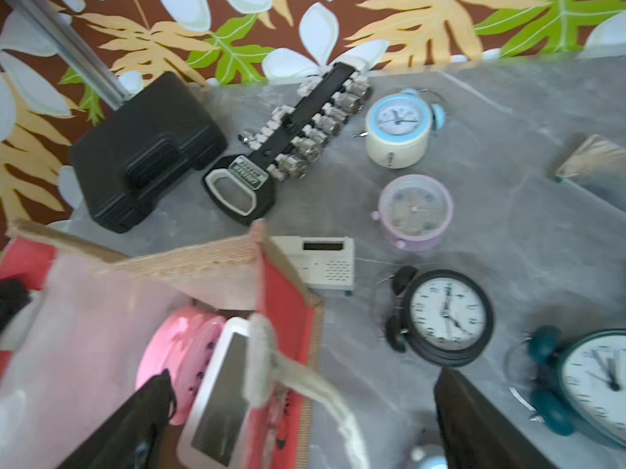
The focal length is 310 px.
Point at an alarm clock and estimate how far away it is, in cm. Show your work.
Location: (403, 118)
Opposite edges: (370, 109), (427, 146)
Apparent size = √((427 − 370)² + (146 − 109)²) = 68 px
Physical size ≈ 8.8 cm
Distance = focal length × physical size / apparent size = 310 × 8.8 / 68 = 40.1 cm
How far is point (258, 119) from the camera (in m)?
0.54
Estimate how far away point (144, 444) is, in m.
0.08
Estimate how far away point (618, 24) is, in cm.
42.0
